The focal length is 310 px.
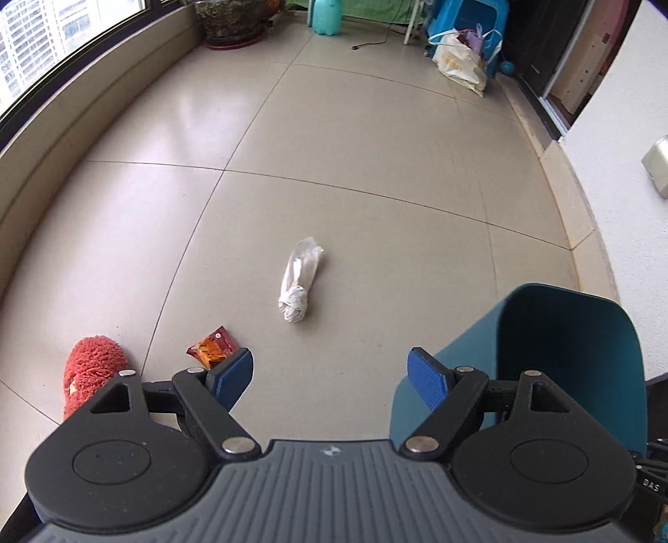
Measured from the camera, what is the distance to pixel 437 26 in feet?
3.277

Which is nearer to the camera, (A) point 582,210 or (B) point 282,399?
(B) point 282,399

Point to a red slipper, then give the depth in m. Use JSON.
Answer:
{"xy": [89, 369], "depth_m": 0.337}

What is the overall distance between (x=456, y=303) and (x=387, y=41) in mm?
1258

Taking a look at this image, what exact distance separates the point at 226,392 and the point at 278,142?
0.688m

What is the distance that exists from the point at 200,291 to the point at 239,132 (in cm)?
42.6

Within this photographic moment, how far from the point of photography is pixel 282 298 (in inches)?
18.70

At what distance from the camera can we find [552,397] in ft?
0.239

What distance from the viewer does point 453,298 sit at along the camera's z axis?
54.4cm

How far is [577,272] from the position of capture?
623mm

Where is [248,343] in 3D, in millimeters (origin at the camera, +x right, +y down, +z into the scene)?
(-133, 100, 466)

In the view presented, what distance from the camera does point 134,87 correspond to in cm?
72.4

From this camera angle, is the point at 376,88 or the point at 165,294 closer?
the point at 165,294

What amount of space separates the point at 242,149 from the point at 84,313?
19.27 inches

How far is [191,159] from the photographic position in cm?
63.3

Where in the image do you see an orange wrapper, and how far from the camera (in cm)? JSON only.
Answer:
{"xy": [213, 345], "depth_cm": 44.0}

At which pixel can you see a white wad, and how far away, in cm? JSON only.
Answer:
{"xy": [299, 287], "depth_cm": 48.2}

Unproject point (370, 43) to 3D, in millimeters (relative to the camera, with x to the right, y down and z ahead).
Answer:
(157, -1017, 1078)

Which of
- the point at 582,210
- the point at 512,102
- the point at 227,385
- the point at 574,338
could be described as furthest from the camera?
the point at 512,102

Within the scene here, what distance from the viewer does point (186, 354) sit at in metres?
0.443
